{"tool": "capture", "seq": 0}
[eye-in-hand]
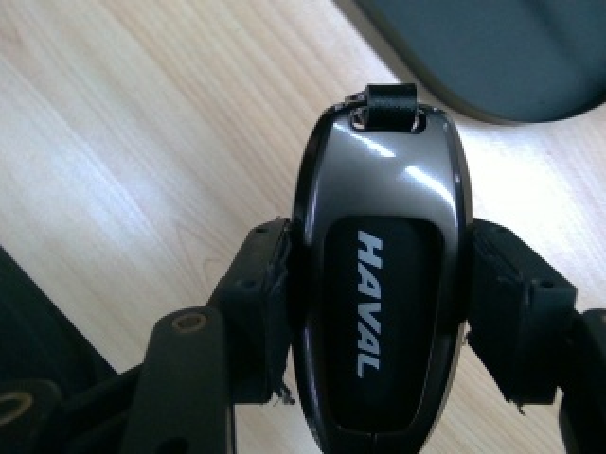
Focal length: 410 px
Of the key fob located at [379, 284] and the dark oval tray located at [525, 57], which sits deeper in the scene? dark oval tray
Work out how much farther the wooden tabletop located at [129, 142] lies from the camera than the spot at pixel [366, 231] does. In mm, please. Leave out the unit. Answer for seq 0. 175
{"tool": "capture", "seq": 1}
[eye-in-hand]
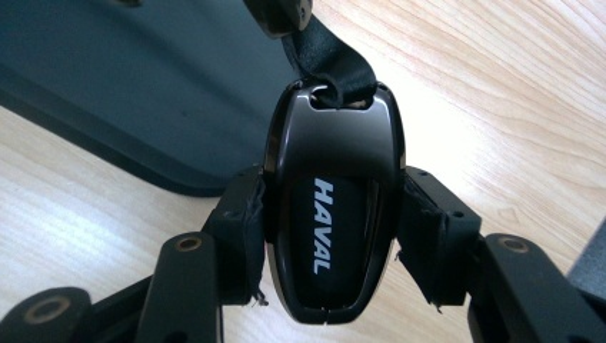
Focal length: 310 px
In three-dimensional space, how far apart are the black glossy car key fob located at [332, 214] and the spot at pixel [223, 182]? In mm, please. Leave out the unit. 164
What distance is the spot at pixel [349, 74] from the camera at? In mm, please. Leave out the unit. 85
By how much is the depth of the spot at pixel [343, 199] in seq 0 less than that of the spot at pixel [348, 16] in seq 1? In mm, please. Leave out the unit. 147
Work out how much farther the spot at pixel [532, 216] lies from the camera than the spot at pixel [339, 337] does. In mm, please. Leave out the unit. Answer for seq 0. 146
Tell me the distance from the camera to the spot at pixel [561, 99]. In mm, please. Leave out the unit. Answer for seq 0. 227
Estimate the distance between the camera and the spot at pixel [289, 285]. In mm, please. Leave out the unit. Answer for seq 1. 100
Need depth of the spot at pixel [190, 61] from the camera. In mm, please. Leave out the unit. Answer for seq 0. 251
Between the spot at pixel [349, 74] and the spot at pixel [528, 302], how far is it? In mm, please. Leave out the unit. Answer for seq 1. 64
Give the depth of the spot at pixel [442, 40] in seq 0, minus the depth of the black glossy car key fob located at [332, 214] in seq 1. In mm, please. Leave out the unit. 138
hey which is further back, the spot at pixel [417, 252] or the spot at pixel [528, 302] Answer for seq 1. spot at pixel [417, 252]
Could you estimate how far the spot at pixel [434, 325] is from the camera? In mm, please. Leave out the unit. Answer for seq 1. 267
